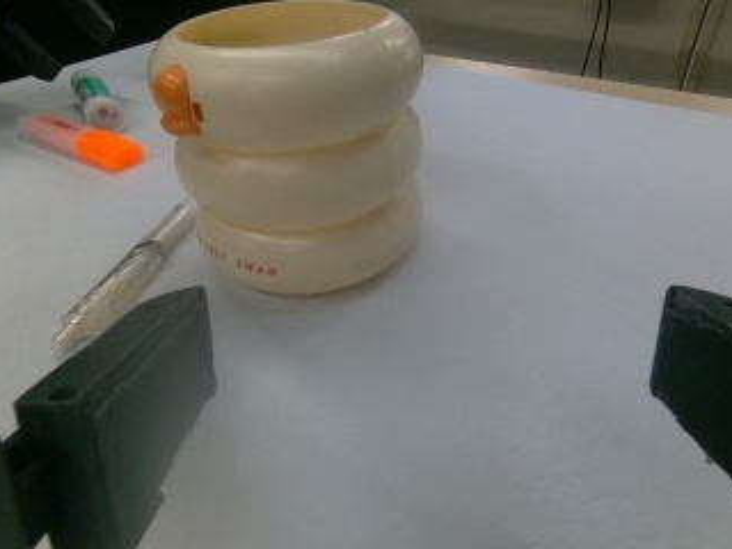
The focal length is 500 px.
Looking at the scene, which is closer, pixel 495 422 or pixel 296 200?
pixel 495 422

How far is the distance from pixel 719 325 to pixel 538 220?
7.01 inches

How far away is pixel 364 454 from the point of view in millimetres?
152

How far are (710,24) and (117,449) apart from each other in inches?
58.85

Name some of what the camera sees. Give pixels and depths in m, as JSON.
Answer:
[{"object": "cup", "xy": [293, 138], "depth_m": 0.164}]

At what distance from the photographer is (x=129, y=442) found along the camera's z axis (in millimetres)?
66

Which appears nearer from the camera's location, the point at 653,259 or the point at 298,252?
the point at 298,252

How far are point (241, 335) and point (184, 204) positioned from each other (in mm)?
100

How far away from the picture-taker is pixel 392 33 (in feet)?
0.560

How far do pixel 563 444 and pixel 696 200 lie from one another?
174 mm

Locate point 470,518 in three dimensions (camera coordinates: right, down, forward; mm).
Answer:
(28, 66, 134)

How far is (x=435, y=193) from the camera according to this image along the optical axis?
0.895 ft

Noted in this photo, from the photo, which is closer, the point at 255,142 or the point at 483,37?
the point at 255,142

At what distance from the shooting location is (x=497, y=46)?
1.377 metres

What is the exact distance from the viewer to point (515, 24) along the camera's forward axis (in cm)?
131.9

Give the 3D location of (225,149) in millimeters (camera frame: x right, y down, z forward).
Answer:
(-48, -42, 171)

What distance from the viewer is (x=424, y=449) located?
0.152 m

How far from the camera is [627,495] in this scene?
0.135 metres
